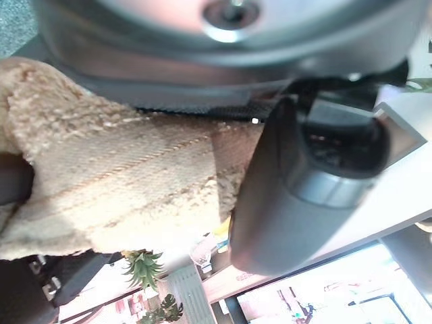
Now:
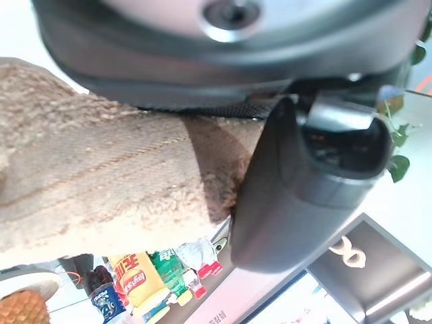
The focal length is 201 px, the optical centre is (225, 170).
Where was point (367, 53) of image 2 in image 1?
on the gripper
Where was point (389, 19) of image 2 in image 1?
on the gripper
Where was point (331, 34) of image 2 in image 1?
on the gripper
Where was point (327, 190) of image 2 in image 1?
on the gripper
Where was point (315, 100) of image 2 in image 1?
on the gripper
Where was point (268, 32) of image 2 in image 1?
on the gripper
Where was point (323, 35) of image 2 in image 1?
on the gripper
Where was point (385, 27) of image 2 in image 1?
on the gripper
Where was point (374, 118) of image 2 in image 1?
on the gripper
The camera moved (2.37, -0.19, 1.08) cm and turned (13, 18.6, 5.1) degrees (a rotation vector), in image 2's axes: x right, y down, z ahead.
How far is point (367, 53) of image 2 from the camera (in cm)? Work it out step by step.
Same point in image 1: it moves with the camera, so can't triangulate
Estimated depth ≈ 4.8 cm
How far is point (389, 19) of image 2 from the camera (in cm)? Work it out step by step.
Same point in image 1: it moves with the camera, so can't triangulate
Estimated depth ≈ 4.1 cm
